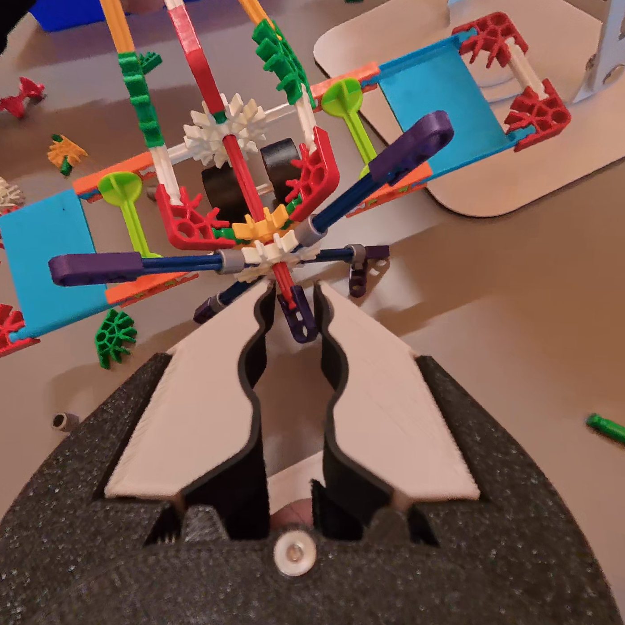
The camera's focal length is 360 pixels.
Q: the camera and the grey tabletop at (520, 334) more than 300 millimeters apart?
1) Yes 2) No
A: 2
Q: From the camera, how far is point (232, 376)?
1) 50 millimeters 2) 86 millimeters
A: 2
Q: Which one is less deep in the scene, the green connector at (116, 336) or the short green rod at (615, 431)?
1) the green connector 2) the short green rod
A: 2
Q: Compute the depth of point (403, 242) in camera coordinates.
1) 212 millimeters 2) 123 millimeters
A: 1
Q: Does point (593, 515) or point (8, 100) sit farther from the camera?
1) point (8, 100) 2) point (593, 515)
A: 1
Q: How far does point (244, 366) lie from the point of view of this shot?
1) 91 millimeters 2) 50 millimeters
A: 1
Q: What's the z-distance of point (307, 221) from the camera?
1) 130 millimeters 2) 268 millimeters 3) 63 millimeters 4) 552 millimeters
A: 1
